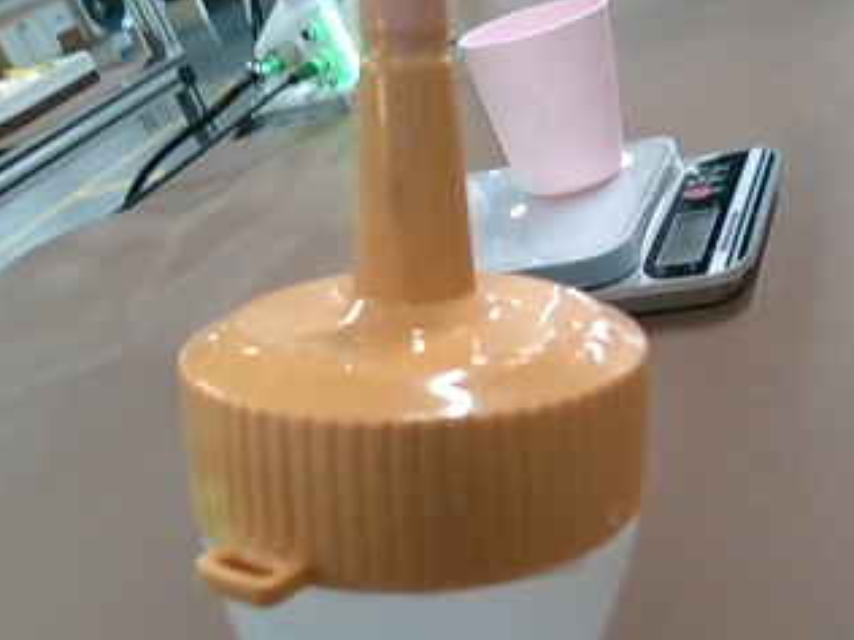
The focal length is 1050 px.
Q1. To get to the pink cup at <544, 71>, what vertical direction in the photo does the scale at <663, 238> need to move in?
A1. up

Q2. Quick one: the pink cup at <544, 71> wider than 10 cm?
A2. nope

Q3. Toward the orange cap at <412, 422> in the image: is the scale at <663, 238> moved up or down?
A3. down

Q4. Which horizontal direction must the scale at <663, 238> itself travel to be centred in the picture?
A4. left

